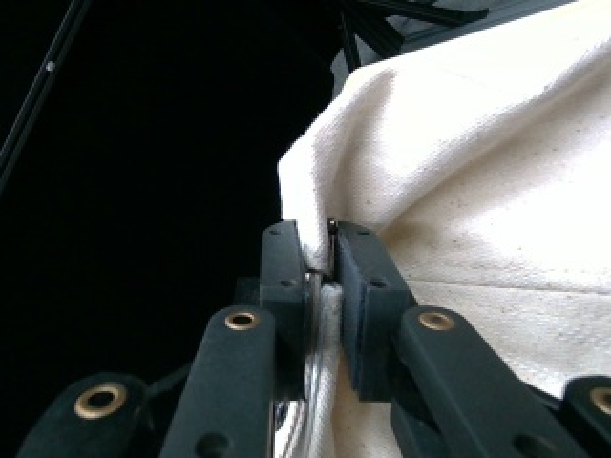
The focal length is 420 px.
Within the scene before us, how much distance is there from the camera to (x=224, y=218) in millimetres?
1320

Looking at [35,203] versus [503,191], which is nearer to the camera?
[503,191]

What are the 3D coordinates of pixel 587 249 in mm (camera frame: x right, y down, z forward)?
(111, 8, 170)

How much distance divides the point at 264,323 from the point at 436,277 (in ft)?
0.429

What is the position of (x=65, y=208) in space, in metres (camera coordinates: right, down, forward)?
(-0.615, -0.052, 1.027)

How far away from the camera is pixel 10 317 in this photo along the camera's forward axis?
97.5cm

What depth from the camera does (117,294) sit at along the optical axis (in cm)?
113.0

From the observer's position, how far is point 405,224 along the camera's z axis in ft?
0.584

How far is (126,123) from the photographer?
1099 mm

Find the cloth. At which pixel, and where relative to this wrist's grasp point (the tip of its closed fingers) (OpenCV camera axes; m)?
(545,191), offset (0.097, -0.022, 0.064)

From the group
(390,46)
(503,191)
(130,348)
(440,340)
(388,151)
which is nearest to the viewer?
(440,340)

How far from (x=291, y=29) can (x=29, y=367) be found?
1.287m

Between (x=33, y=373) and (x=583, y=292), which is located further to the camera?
(x=33, y=373)

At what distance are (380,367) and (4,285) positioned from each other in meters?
1.157

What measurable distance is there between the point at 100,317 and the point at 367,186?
3.774ft

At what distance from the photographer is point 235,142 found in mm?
1318

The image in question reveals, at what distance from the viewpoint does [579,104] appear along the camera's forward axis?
6.82 inches

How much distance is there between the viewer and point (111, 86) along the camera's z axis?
41.81 inches
